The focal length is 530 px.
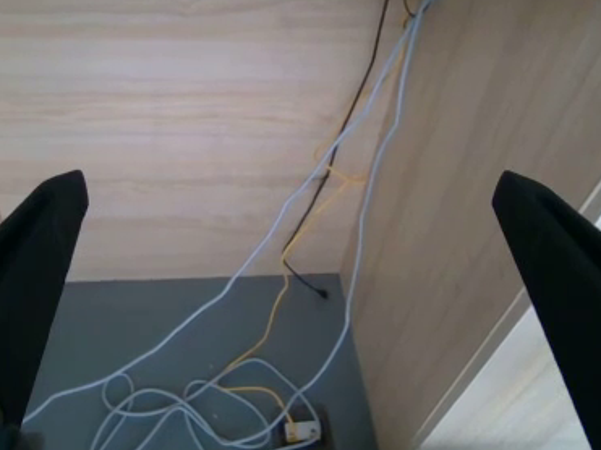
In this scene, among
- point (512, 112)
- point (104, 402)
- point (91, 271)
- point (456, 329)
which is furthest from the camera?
point (91, 271)

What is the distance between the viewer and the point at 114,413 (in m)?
1.062

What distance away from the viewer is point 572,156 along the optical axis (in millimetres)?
545

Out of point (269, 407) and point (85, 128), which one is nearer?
point (85, 128)

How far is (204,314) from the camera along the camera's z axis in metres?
1.215

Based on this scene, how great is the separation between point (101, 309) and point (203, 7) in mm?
714

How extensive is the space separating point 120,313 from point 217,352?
23.8 cm

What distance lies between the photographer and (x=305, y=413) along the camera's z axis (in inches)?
43.70

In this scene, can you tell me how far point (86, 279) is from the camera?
1.232 m

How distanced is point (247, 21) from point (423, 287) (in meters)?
0.493

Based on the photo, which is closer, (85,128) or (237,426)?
(85,128)

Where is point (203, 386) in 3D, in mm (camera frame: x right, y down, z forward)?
(-199, 333, 1115)

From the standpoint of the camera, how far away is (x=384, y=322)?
1039 millimetres

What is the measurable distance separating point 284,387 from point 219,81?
628 mm

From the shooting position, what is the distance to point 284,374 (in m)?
1.151

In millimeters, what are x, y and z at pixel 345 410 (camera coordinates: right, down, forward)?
(90, 379, 1129)

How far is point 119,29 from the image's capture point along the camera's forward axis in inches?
31.75

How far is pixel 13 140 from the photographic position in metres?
0.924

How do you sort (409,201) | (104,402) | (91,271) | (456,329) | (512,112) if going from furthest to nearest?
(91,271) > (104,402) > (409,201) > (456,329) > (512,112)

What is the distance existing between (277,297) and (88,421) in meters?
0.471

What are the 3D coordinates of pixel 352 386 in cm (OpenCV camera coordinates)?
(10.6, 33.8, 115.9)

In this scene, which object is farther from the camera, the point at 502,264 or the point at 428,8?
the point at 428,8

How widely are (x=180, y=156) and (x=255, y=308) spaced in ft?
1.350
